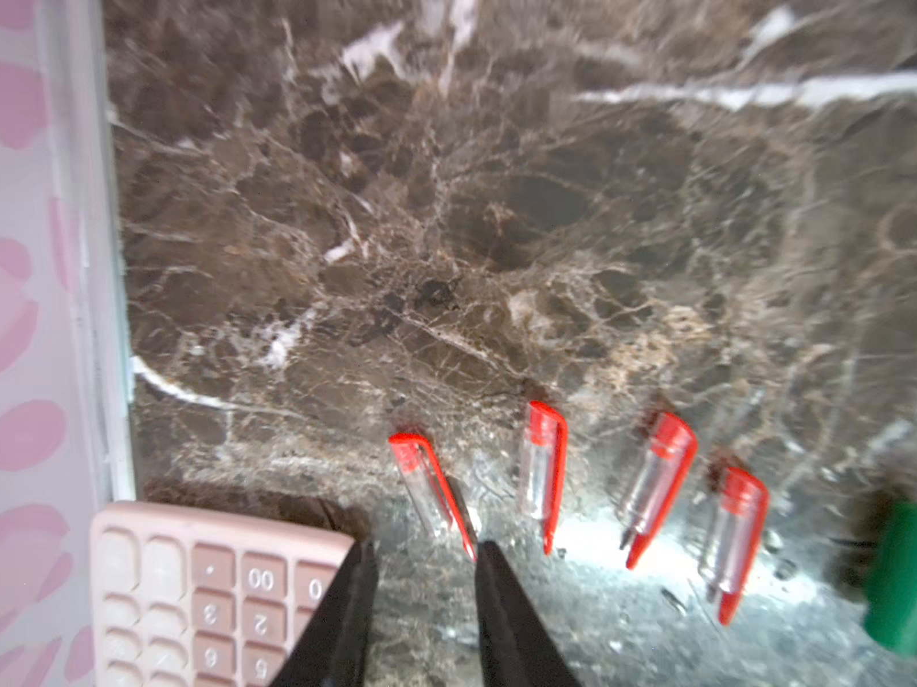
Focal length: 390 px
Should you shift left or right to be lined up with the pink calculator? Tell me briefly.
It's left for the pink calculator.
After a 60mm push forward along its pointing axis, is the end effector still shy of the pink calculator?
Nope.
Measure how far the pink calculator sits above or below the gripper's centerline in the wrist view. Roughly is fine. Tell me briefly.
Move 56mm down.
